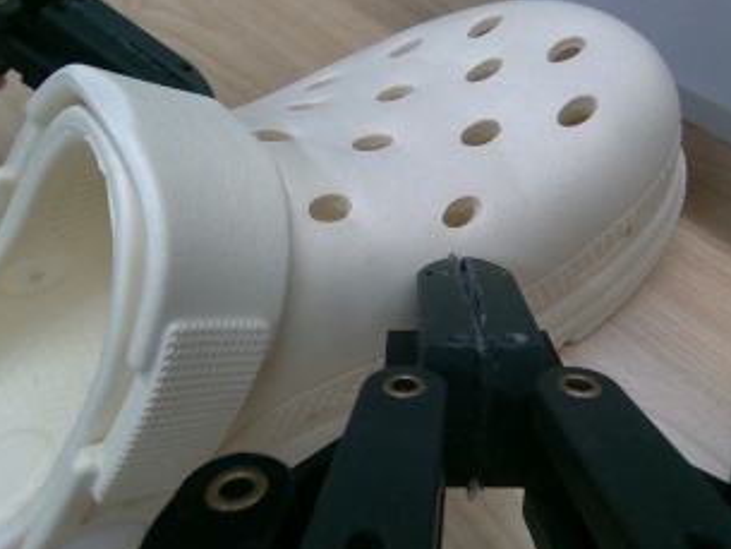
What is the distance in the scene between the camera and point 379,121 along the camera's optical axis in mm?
118

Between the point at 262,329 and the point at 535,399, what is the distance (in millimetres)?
41

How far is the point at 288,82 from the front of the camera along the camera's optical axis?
0.24 m

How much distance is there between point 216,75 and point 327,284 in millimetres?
206

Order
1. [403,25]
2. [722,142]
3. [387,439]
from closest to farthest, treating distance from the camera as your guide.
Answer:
[387,439] < [722,142] < [403,25]

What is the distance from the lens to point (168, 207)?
0.07 m

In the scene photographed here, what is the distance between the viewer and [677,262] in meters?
0.15

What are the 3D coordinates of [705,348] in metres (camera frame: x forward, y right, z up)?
(0.137, 0.096, -0.021)

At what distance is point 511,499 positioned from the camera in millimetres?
133

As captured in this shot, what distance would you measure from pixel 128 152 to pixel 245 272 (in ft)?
0.08

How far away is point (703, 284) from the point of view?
0.15m

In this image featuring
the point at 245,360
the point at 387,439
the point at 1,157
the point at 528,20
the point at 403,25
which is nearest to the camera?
the point at 387,439

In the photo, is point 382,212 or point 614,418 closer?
point 614,418

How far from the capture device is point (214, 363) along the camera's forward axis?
0.257 ft

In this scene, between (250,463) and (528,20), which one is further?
(528,20)

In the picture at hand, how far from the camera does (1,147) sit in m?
0.28

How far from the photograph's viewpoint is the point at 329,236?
3.59 inches

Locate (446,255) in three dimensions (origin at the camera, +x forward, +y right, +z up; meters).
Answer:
(0.097, 0.016, 0.004)

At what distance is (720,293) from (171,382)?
0.486ft

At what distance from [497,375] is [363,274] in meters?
0.03

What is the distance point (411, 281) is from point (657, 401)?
3.45 inches

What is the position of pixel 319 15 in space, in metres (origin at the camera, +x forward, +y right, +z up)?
(0.263, -0.022, 0.129)
